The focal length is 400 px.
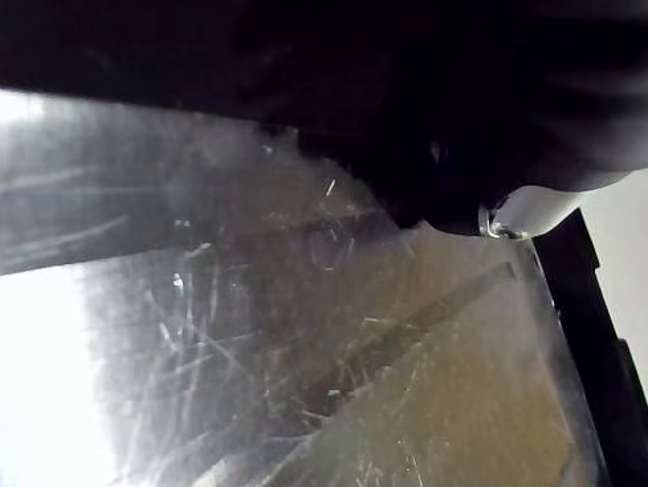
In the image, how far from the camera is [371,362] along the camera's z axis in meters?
0.086

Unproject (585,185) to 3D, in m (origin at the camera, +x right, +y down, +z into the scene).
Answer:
(0.042, -0.009, 0.062)

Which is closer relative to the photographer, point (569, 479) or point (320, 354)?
point (320, 354)

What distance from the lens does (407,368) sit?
0.094 m

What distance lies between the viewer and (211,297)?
0.204 ft

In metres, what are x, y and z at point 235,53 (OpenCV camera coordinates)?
(-0.014, -0.030, 0.063)

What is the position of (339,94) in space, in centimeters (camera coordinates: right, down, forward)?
(0.3, -2.8, 7.6)

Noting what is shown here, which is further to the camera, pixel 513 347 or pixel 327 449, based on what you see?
pixel 513 347

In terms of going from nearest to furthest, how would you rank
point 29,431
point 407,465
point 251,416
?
point 29,431, point 251,416, point 407,465

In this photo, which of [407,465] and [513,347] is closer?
[407,465]

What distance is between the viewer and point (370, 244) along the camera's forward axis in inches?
3.57

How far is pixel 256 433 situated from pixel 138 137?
4.7 centimetres

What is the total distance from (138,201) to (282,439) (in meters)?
0.044

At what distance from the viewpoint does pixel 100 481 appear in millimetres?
46

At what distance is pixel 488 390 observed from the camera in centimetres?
11.5

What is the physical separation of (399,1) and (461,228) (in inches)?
1.78

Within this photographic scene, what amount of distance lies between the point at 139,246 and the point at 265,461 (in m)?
0.039

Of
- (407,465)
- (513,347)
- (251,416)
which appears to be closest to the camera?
(251,416)

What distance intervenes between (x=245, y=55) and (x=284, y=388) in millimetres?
55

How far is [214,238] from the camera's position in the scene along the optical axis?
0.062 metres

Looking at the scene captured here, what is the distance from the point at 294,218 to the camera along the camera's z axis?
7.4cm

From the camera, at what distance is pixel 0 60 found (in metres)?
0.045
